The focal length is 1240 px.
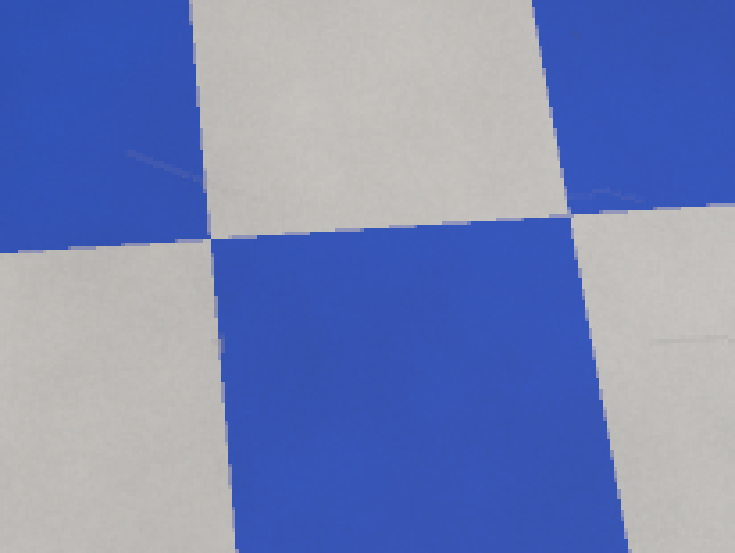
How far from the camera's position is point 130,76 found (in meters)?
0.166

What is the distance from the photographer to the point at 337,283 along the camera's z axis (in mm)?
161

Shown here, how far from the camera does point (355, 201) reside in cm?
16.5

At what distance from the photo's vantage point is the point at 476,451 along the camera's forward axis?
15.7 centimetres

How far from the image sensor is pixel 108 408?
15.2cm

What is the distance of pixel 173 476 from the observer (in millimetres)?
150

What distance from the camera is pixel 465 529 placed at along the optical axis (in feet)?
0.504

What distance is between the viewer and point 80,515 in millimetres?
147
